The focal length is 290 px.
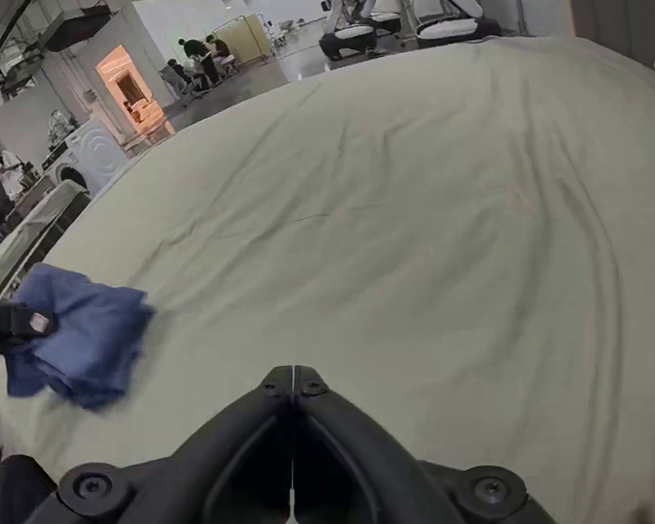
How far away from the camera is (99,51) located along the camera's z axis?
4.152 m

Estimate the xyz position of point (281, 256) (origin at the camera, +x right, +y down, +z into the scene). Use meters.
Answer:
(-0.047, -0.005, 0.294)

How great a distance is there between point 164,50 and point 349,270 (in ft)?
24.311

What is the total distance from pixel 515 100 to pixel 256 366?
1.729 ft

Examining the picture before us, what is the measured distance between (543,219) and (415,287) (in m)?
0.141

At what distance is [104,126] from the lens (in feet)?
6.743

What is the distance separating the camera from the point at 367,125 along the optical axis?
17.46 inches

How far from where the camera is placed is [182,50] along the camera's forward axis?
4968 millimetres

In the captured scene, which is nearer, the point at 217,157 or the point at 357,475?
the point at 357,475

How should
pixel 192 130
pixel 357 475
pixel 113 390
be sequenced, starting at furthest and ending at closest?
pixel 192 130 → pixel 113 390 → pixel 357 475

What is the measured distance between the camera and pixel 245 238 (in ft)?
1.098

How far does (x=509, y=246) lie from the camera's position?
216 millimetres

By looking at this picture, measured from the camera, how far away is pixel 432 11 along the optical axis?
11.066 ft

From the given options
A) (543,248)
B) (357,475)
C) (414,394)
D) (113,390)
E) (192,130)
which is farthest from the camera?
(192,130)

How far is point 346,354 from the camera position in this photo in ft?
0.669

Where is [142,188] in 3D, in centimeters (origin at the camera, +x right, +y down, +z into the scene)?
(-50.0, -19.8, 66.2)

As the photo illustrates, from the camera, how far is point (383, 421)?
16.5 centimetres

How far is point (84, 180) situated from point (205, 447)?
298.4 centimetres

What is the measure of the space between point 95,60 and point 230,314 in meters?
8.388

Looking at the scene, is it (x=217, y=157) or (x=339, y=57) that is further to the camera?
(x=339, y=57)

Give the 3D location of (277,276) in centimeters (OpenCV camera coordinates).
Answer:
(-4.8, 1.5, 27.7)

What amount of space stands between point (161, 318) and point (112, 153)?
290.4 cm

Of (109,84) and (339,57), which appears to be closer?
(339,57)
